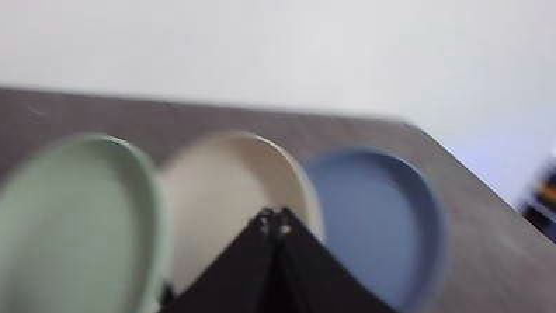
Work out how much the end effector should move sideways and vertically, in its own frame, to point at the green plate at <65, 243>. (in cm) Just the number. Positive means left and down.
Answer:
[+15.2, +18.7]
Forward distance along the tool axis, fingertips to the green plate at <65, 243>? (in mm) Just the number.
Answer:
284
